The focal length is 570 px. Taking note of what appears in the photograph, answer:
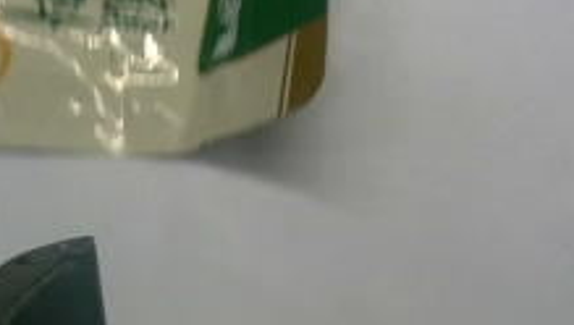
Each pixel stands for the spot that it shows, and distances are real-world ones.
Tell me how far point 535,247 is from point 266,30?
96 mm

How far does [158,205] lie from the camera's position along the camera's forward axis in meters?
0.161

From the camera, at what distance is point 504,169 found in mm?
159

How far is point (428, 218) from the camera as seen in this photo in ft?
0.499

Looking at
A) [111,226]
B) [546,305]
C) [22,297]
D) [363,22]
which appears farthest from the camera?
[363,22]

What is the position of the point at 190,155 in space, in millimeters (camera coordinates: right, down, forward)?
(-28, -2, 169)

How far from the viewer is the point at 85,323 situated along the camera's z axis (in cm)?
8.2

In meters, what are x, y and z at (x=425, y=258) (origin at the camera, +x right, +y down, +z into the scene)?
(0.037, 0.025, 0.146)

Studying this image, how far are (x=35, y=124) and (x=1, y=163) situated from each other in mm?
15

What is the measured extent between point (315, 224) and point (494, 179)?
0.052 m

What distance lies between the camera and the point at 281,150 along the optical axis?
0.167 m

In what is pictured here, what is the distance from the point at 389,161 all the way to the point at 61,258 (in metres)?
0.103

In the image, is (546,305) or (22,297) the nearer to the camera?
(22,297)

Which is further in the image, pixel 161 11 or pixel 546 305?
pixel 161 11

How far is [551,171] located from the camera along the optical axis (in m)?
0.157

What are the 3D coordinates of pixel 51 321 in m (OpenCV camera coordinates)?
(-0.030, 0.021, 0.074)

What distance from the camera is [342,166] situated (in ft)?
0.534

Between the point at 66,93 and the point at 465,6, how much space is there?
13.1cm

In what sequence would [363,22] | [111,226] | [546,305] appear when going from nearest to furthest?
[546,305] → [111,226] → [363,22]

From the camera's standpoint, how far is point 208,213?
15.8 cm

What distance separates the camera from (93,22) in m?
0.191

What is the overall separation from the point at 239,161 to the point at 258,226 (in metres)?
0.022
